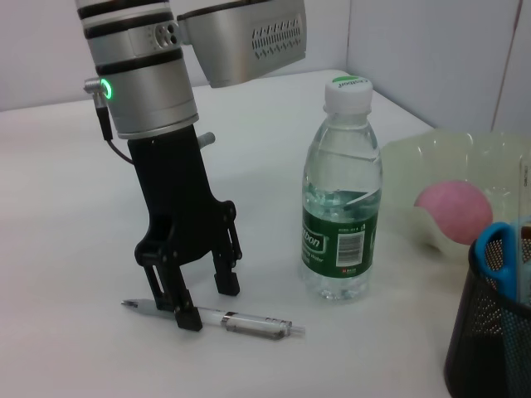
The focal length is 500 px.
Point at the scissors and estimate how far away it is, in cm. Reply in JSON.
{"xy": [500, 231], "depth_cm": 30.7}
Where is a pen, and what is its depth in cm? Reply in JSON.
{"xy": [259, 327], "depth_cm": 38.5}
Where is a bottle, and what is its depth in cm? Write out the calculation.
Location: (342, 182)
Opposite edges: (303, 187), (380, 189)
Apparent size = sqrt((380 - 303)**2 + (189 - 187)**2) = 77 px
Actual size ~ 5.6 cm
Distance from the camera = focal length * actual size / apparent size = 500 * 5.6 / 77 = 36.4 cm
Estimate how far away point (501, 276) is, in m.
0.307
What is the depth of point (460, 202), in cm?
43.6
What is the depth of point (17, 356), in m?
0.372
